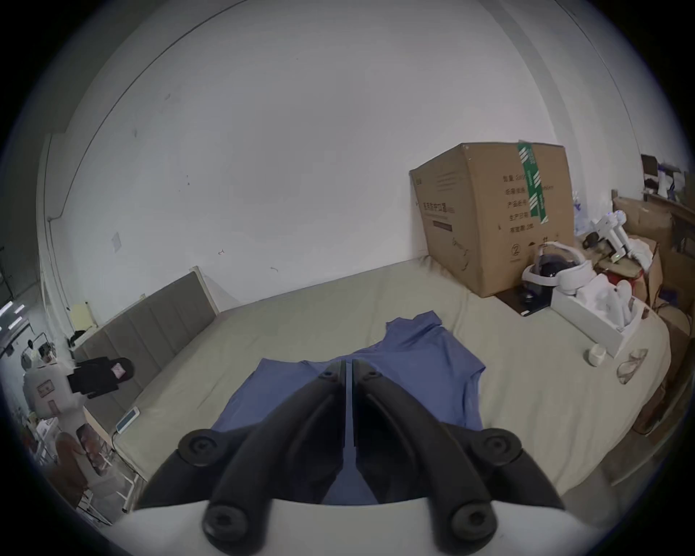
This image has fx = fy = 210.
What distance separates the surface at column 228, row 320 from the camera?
Estimated at 1.093 meters.
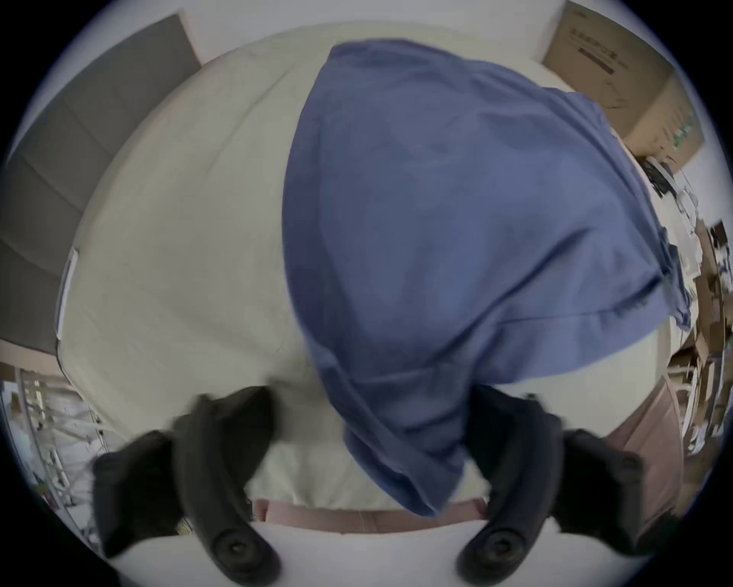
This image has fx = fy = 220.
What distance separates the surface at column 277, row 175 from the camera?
Estimated at 0.122 meters.
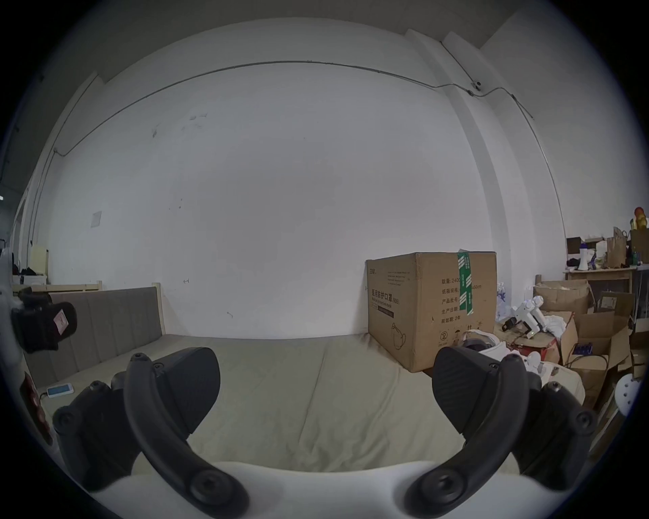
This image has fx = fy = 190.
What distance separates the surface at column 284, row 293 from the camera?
Estimated at 1.202 meters.
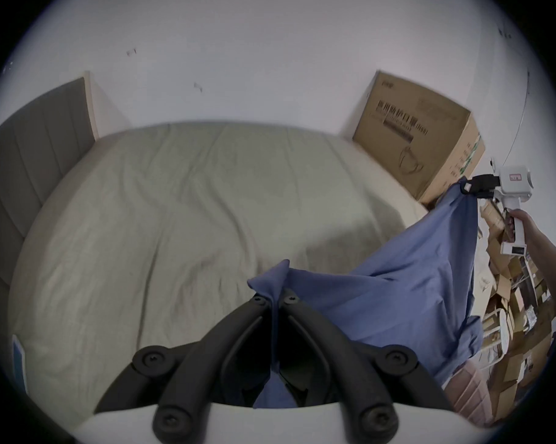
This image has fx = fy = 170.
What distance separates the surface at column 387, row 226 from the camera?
Estimated at 0.430 meters.
